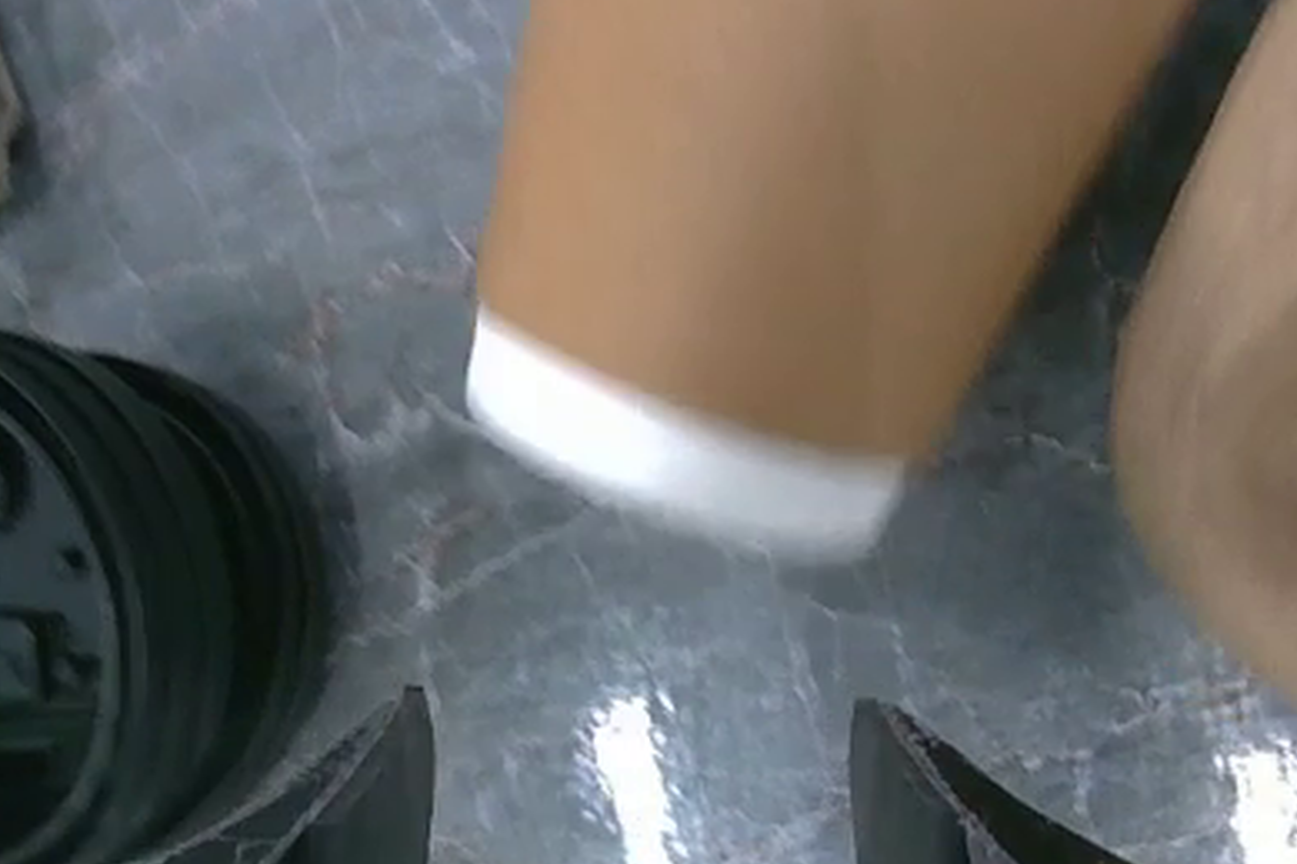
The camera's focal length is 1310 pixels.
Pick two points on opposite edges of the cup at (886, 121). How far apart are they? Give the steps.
Actual span: about 6.7 cm
Opposite edges: (523, 50), (1095, 163)
Apparent span = sqrt((1095 - 523)^2 + (163 - 50)^2) = 583 px
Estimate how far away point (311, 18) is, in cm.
24.3
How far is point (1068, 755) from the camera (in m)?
0.200
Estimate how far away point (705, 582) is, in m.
0.218
